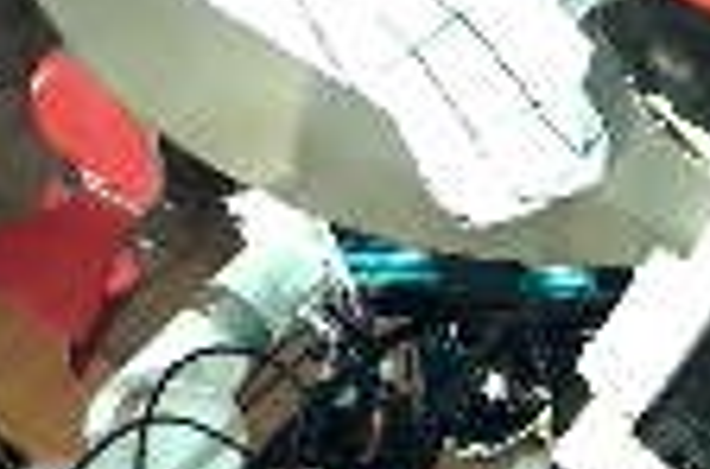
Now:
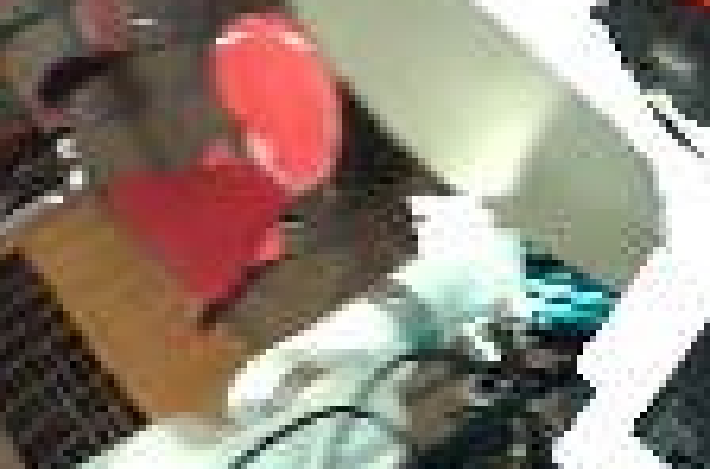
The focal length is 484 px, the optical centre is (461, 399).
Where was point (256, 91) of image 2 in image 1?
[74, 123]
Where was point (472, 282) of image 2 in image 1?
[292, 268]
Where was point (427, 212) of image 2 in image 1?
[242, 210]
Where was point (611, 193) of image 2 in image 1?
[386, 170]
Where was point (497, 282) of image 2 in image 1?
[318, 263]
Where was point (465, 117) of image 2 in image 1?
[236, 115]
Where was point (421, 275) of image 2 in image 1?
[240, 272]
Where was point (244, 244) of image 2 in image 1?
[98, 275]
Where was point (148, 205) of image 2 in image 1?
[1, 260]
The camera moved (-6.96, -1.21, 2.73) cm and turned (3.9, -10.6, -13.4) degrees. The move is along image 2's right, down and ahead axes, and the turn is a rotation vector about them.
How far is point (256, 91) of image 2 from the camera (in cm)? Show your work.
Same point in image 1: (74, 123)
Lens distortion: too large to triangulate
Depth ~ 96.8 cm
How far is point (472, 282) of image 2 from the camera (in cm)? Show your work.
Same point in image 1: (292, 268)
Lens distortion: too large to triangulate
Depth ~ 51.2 cm
